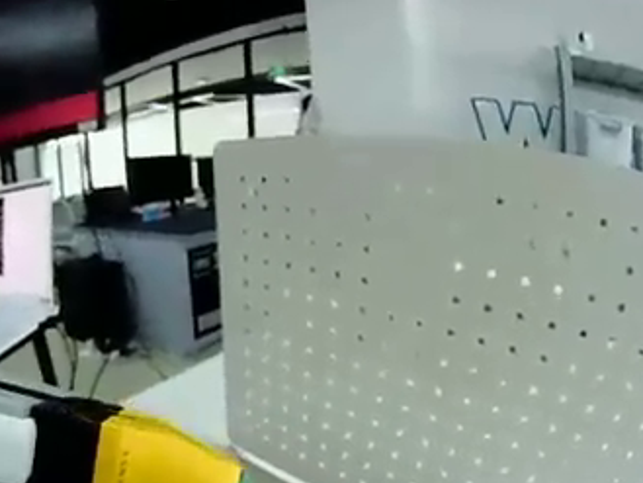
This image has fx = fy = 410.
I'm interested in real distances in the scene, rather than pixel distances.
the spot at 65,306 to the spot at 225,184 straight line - 266.6 centimeters
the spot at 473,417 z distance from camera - 30.0 centimeters
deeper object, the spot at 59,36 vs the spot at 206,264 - The spot at 206,264
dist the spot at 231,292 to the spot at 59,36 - 47.7 centimeters
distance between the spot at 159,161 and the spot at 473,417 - 299.9 centimeters
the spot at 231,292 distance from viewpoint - 42.4 centimeters
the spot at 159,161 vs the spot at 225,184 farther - The spot at 159,161
